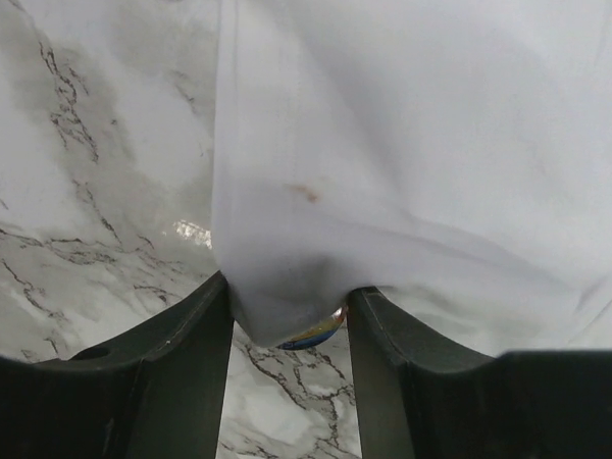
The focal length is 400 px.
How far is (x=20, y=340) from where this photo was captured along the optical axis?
0.174 m

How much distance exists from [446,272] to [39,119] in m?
0.159

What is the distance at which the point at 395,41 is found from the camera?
12.6 cm

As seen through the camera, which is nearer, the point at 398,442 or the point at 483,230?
the point at 398,442

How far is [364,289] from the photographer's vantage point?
0.402 ft

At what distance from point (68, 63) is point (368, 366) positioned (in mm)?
140

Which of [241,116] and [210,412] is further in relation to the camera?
[241,116]

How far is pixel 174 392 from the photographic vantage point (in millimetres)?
80

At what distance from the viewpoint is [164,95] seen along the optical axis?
13.9 centimetres

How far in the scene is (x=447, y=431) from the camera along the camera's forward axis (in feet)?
0.171

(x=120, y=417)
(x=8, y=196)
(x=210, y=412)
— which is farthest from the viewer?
(x=8, y=196)

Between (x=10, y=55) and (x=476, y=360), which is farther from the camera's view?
(x=10, y=55)

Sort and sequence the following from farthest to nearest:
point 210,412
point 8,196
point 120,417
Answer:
1. point 8,196
2. point 210,412
3. point 120,417

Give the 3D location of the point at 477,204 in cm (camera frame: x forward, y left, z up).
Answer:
(13.9, -6.0, 0.9)

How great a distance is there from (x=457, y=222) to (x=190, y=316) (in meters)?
0.096

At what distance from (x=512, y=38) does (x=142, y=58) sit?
4.77 inches

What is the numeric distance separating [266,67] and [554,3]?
0.091 meters

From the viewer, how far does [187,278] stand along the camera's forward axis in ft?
0.518

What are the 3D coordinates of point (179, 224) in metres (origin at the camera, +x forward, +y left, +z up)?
(0.152, 0.048, 0.002)

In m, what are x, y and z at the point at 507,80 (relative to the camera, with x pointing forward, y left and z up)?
(0.127, -0.065, 0.048)

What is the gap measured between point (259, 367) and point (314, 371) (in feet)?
0.076

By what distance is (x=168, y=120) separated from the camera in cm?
14.1

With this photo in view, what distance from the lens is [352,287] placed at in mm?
151
